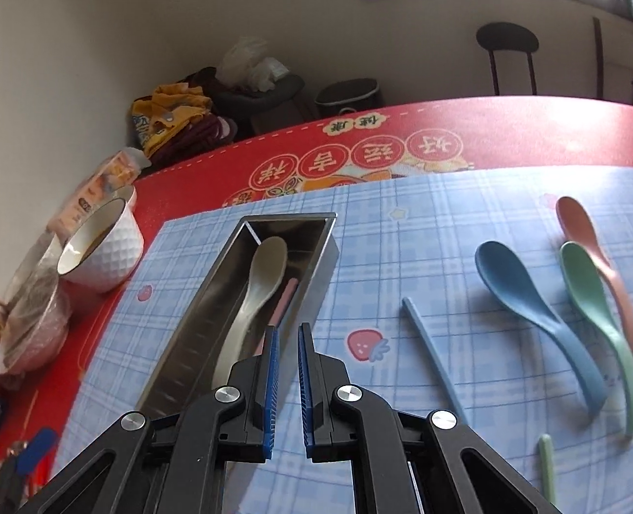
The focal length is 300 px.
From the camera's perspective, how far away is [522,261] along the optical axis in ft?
0.642

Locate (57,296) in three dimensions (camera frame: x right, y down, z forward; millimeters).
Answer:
(-338, 50, 284)

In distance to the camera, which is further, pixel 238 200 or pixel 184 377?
pixel 238 200

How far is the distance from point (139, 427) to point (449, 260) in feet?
0.737

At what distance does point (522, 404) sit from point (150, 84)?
1228mm

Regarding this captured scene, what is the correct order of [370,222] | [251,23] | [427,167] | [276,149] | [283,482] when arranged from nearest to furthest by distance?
1. [283,482]
2. [370,222]
3. [427,167]
4. [276,149]
5. [251,23]

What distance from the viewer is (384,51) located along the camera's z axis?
89.4 centimetres

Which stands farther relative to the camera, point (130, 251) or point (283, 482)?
point (130, 251)

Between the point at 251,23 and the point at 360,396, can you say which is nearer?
the point at 360,396

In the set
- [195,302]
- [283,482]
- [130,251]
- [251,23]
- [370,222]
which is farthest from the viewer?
[251,23]

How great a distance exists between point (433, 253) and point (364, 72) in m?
1.015

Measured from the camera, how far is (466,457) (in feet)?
0.182

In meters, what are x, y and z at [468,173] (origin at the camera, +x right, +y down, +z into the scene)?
(0.161, -0.088, 0.279)

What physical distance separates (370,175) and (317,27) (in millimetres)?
916

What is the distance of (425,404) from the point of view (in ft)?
0.520

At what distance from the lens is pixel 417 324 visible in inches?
7.43

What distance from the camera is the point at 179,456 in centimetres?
5.1

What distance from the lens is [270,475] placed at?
153 millimetres

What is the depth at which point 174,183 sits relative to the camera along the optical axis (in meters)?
0.510

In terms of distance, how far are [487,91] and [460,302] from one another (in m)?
1.142

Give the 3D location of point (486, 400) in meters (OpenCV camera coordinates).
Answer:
(0.105, 0.084, 0.146)

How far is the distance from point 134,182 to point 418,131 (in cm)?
63.5

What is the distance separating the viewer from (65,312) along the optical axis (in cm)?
30.1
